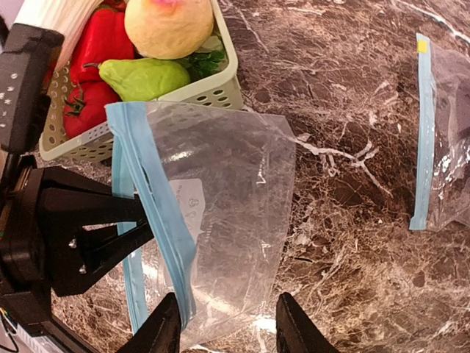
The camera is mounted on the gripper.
Depth-wise, along the approach, the red pepper @ column 103, row 42 lies in front of the fingers by 18.4 centimetres.
With respect to the fingers, the blue zipper strip @ column 424, row 73 is located on the right.
Moving straight along its axis, the tool tip reaches the level of the blue zipper strip @ column 424, row 73 after 14.2 centimetres.
